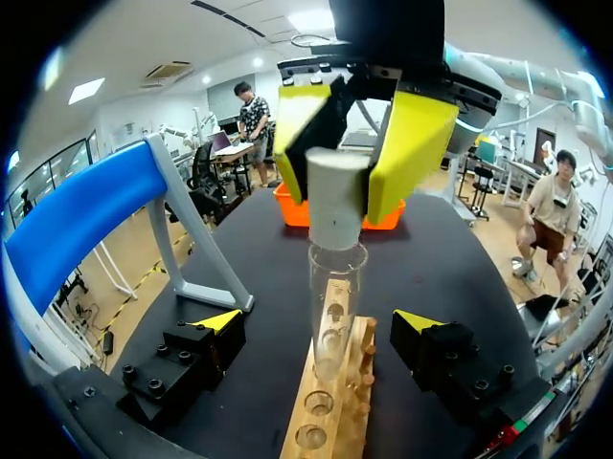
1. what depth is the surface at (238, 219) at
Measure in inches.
Its depth is about 21.0 in.
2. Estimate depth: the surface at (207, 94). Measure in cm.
About 432.0 cm.
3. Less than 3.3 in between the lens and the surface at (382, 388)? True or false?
false
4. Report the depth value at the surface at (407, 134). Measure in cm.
6.5 cm from the camera.
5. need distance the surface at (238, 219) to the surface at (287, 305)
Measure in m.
That's roughly 0.330 m.
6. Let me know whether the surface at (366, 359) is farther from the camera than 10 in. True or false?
false
